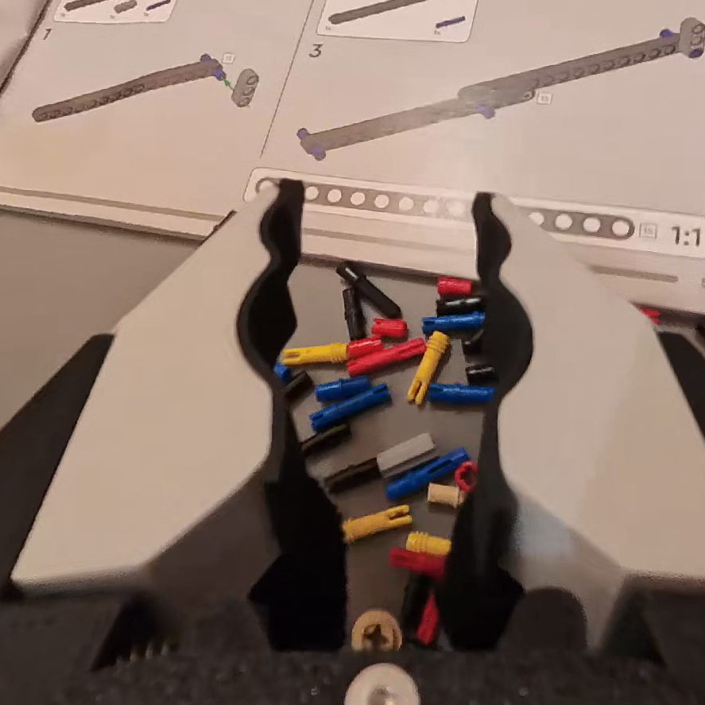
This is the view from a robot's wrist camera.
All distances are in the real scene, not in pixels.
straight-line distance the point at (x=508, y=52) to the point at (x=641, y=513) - 0.18 m
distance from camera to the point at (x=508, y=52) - 0.20 m
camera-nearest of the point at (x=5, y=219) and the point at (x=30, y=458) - The point at (x=30, y=458)
